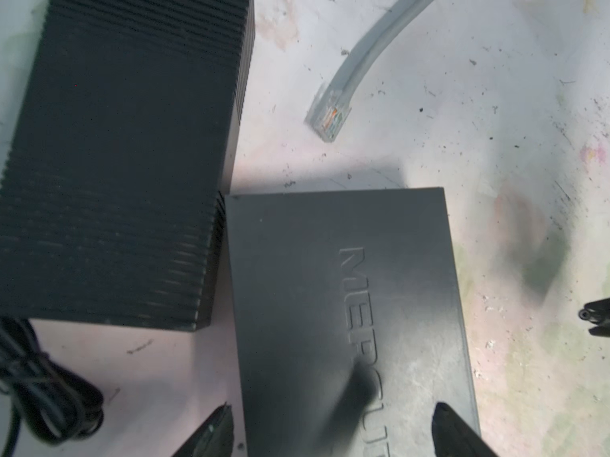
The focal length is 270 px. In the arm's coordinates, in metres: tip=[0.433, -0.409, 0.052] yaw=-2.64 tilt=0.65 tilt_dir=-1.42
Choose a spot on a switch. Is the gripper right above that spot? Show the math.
Switch: at (346, 331)
Spot straight below the gripper: (322, 407)
Gap right in the picture ≈ 0.010 m
Gap up in the picture ≈ 0.025 m
Picture right, in the arm's axes = (cos(yaw), sin(yaw)) = (cos(-2.64), sin(-2.64)) = (-0.877, -0.481)
Picture up, in the arm's axes = (-sin(yaw), cos(yaw)) = (0.481, -0.877)
Move = gap right · picture right + gap up · picture up = 0.010 · (-0.877, -0.481) + 0.025 · (0.481, -0.877) = (0.003, -0.027) m
Target = tip + move = (0.433, -0.409) + (0.003, -0.027) = (0.436, -0.436) m
Length of the move = √(0.003² + (-0.027)²) = 0.027 m
Lined up (within 0.02 m)? 0.027 ≥ 0.02, so no
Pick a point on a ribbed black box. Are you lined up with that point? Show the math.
Ribbed black box: at (115, 165)
Spot straight below the gripper: (322, 407)
Gap right in the picture ≈ -0.077 m
Gap up in the picture ≈ 0.083 m
Picture right, in the arm's axes = (cos(yaw), sin(yaw)) = (cos(-2.64), sin(-2.64)) = (-0.877, -0.481)
Picture up, in the arm's axes = (-sin(yaw), cos(yaw)) = (0.481, -0.877)
Move = gap right · picture right + gap up · picture up = -0.077 · (-0.877, -0.481) + 0.083 · (0.481, -0.877) = (0.107, -0.036) m
Target = tip + move = (0.433, -0.409) + (0.107, -0.036) = (0.540, -0.445) m
Length of the move = √(0.107² + (-0.036)²) = 0.113 m
Lined up (within 0.02 m)? 0.113 ≥ 0.02, so no
